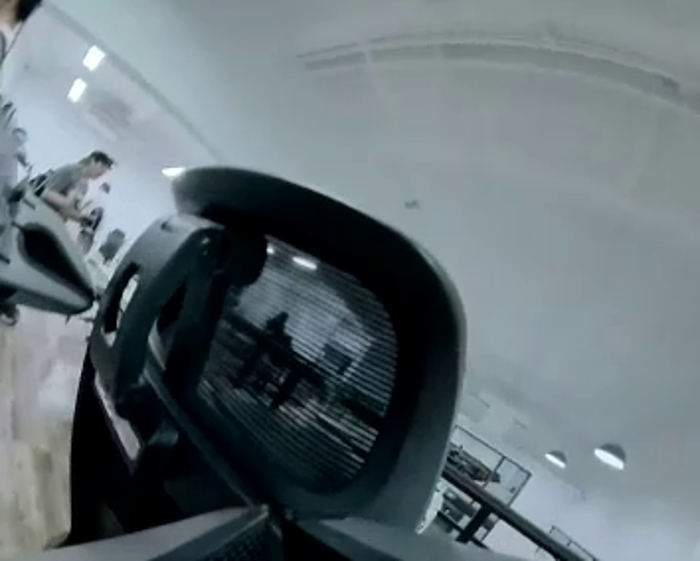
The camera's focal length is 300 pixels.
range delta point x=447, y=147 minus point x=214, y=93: 0.57 m.
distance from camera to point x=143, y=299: 0.14 m.
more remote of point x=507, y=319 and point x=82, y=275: Point x=507, y=319.
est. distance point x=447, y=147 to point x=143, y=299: 2.89 m.
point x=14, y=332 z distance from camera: 1.29 m.
